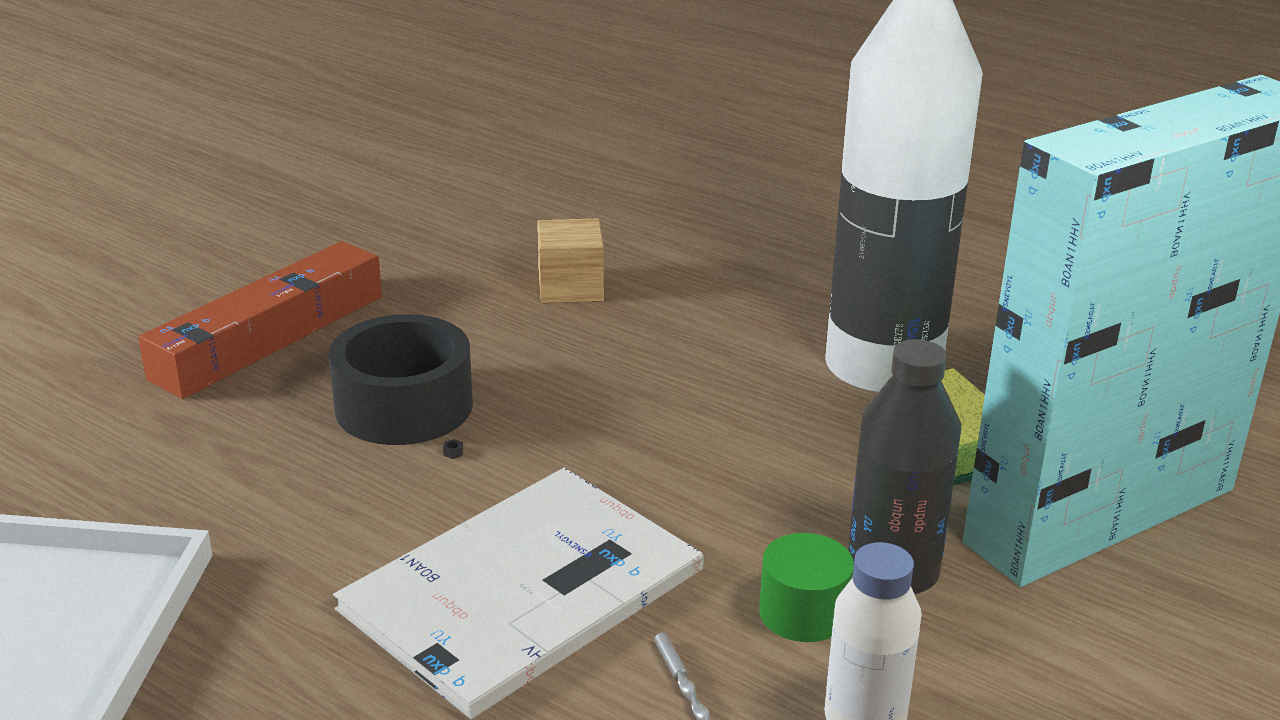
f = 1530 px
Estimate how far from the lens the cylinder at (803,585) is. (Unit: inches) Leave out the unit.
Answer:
34.2
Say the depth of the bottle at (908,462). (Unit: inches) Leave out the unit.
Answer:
34.3
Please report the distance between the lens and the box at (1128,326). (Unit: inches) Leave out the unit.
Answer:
34.1
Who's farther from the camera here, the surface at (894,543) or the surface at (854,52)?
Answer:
surface at (854,52)
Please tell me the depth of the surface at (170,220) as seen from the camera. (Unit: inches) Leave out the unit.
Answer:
52.9
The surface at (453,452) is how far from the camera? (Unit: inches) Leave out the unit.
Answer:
40.8
